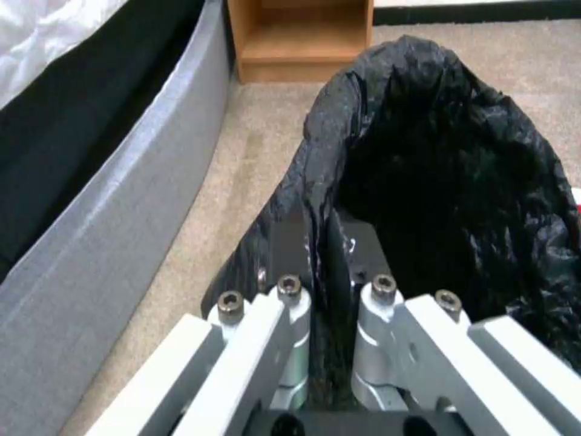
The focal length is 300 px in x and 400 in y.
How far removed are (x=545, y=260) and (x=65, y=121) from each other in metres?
0.54

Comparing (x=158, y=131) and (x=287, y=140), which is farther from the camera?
(x=287, y=140)

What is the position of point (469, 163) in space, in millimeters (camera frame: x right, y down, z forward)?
(124, -28, 203)

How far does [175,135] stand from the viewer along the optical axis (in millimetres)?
589

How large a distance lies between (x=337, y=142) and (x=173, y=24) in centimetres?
65.0

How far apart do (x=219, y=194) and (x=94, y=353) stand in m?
0.34

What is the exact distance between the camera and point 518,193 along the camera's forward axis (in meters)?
0.19

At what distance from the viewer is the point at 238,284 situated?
0.14 m

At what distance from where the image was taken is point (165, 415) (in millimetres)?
64

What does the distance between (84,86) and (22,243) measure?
0.604 ft

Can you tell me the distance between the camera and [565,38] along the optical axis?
939 mm

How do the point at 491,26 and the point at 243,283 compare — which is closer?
the point at 243,283

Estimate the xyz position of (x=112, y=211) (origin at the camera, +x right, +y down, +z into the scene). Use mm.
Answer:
(-278, -8, 465)

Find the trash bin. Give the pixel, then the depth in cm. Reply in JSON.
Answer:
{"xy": [447, 182], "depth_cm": 21.1}

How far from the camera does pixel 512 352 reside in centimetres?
6.9

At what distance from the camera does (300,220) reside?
0.12 meters

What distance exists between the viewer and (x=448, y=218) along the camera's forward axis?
22.1 cm

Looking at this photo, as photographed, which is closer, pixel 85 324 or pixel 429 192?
pixel 429 192
